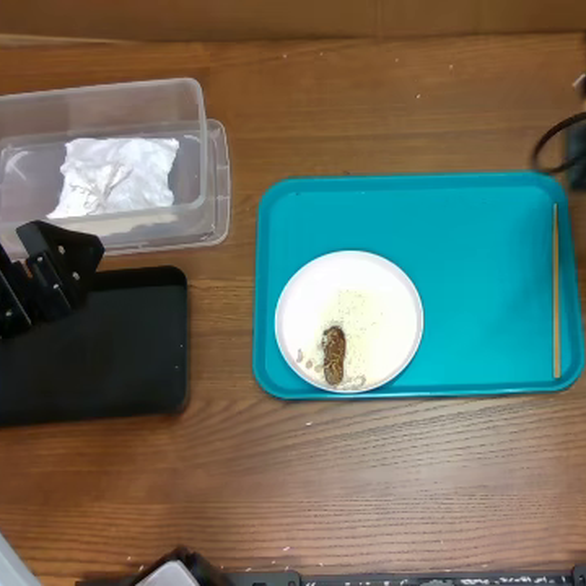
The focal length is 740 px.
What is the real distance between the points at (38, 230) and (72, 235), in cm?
4.6
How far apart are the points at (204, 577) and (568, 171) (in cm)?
53.2
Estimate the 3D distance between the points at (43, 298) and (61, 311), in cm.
1.5
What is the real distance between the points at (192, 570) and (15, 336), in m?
0.301
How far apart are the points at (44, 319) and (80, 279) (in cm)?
4.0
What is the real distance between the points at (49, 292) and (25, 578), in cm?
20.2
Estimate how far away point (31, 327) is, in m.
0.509
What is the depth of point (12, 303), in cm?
50.6
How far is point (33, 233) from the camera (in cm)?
51.3
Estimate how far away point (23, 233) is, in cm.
51.5
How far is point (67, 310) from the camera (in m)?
0.522
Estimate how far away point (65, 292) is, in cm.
51.6
